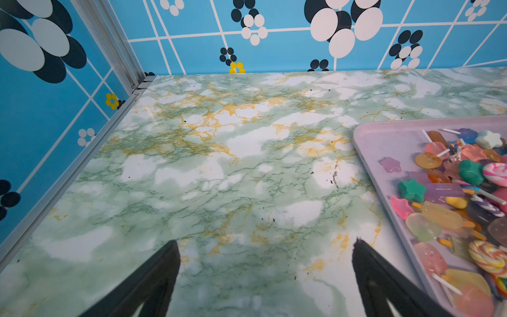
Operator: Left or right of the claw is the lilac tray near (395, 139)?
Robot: right
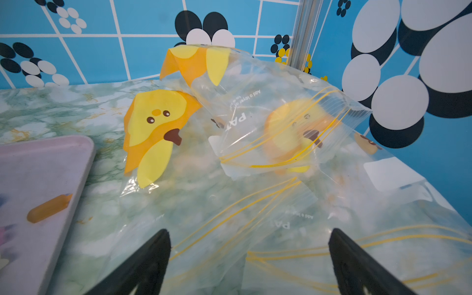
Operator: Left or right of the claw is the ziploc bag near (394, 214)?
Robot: right
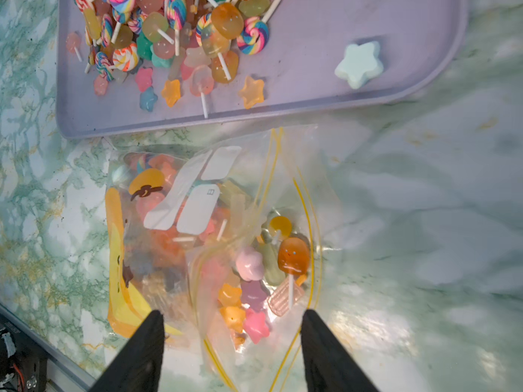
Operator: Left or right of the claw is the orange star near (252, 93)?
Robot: right
